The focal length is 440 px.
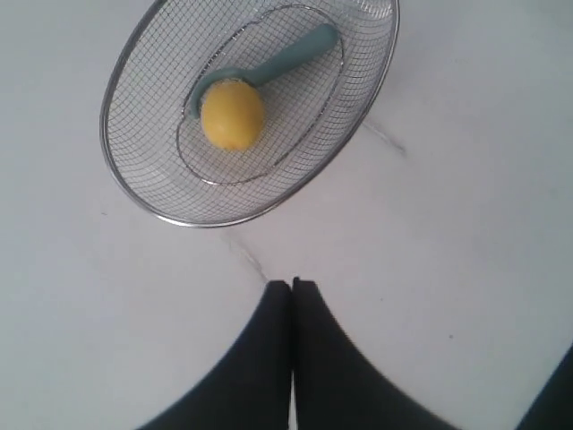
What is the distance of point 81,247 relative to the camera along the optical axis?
0.43 meters

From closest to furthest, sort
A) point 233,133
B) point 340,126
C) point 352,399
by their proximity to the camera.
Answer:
point 352,399, point 233,133, point 340,126

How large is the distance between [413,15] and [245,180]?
242 millimetres

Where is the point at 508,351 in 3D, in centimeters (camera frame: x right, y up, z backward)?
(19.1, -13.4, -38.1)

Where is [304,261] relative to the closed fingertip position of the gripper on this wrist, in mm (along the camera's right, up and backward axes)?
(17, -30, -295)

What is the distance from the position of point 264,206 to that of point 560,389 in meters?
0.29

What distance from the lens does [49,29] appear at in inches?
19.22

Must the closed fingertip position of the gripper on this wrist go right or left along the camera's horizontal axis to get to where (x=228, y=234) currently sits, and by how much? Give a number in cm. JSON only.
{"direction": "left", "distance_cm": 5.6}

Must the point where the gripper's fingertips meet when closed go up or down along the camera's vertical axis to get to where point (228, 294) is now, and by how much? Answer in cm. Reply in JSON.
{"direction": "down", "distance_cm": 6.1}

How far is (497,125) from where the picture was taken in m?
0.42

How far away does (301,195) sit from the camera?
1.408ft

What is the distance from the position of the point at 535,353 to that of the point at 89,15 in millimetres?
553

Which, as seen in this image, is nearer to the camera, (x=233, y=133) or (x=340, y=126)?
(x=233, y=133)

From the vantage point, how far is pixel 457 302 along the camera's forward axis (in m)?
0.39

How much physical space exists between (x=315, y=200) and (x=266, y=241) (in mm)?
62

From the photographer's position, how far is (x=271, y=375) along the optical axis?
0.07 metres

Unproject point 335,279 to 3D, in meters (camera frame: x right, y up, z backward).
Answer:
(0.047, -0.077, -0.407)

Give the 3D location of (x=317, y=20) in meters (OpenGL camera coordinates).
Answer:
(0.034, 0.181, -0.457)

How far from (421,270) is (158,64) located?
32.7cm

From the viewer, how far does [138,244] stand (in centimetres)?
43.1

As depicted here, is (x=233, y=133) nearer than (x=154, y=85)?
Yes

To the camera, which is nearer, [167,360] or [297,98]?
[167,360]

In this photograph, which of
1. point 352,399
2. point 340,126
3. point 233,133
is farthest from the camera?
point 340,126

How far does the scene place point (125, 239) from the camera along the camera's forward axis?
17.04 inches

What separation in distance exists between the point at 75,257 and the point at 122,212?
0.199ft

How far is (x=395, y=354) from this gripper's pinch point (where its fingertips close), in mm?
303

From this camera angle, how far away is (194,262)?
42.3 centimetres
